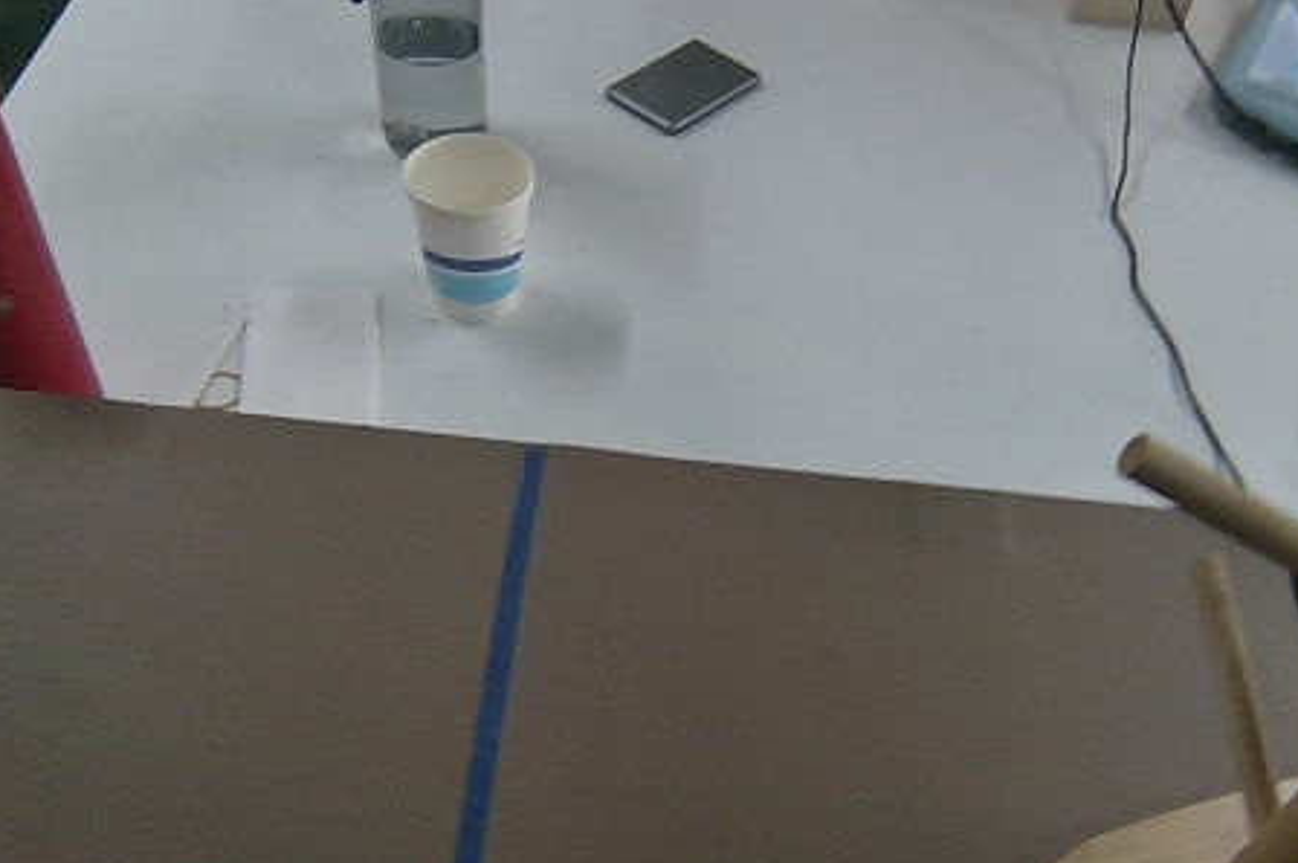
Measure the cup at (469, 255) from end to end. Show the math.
Physical span ≈ 9.8 cm
Opposite edges: (469, 134), (469, 322)
Span in pixels = 322 − 134 = 188 px
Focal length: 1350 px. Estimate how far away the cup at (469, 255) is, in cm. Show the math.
Depth = focal length × physical span ÷ span in pixels = 1350 × 9.8 ÷ 188 = 70.4 cm
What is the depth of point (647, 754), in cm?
52.8
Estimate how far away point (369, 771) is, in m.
0.51
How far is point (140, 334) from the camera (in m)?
0.69
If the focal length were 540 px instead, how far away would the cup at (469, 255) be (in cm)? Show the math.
Depth = focal length × physical span ÷ span in pixels = 540 × 9.8 ÷ 188 = 28.1 cm
